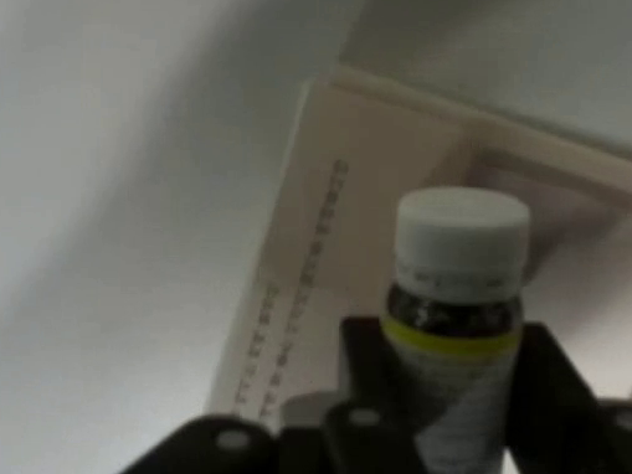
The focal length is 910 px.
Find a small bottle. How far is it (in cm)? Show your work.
Position in the image: (453, 305)
Endpoints: (395, 353), (512, 370)
Apparent size = √((512 − 395)² + (370 − 353)²) = 118 px
Real size ≈ 2.0 cm
Depth = focal length × real size / apparent size = 910 × 2.0 / 118 = 15.4 cm
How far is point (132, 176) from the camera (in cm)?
21.0
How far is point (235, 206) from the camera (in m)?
0.210
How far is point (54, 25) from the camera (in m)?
0.204
